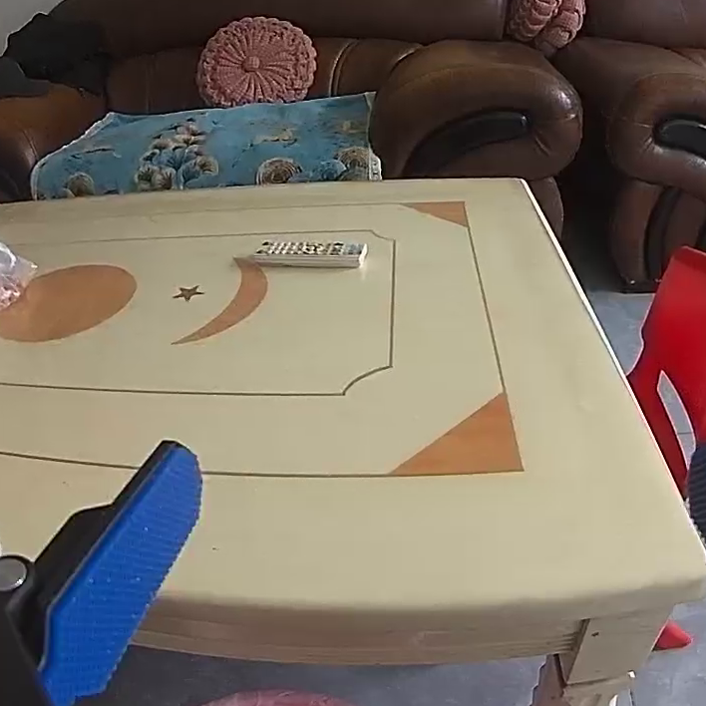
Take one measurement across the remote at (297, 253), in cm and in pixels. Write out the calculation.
Actual size ≈ 14.4 cm
Opposite edges: (253, 253), (365, 254)
Size in the image = √((365 - 253)² + (254 - 253)²) = 112 px
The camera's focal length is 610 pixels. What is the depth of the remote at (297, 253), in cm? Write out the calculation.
Distance = focal length × actual size / size in the image = 610 × 14.4 / 112 = 78.4 cm
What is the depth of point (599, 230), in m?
1.68
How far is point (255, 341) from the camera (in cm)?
60.7
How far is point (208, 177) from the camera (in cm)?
138.8
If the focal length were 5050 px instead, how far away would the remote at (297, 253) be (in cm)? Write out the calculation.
Distance = focal length × actual size / size in the image = 5050 × 14.4 / 112 = 649.3 cm
